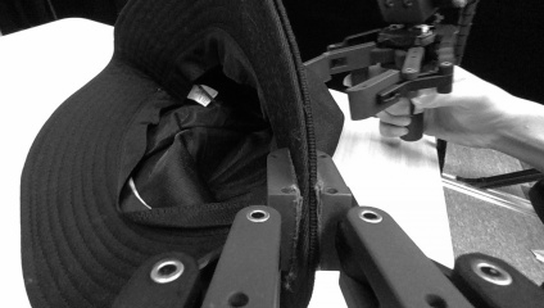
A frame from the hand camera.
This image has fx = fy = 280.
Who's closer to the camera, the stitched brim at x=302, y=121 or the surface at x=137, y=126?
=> the stitched brim at x=302, y=121
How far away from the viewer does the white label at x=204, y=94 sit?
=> 272 mm
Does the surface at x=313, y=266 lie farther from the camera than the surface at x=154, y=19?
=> no
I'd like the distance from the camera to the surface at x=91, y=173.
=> 225 mm
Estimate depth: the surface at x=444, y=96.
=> 242 mm
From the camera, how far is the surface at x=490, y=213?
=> 1125 mm
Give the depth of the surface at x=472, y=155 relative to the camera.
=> 1391 mm
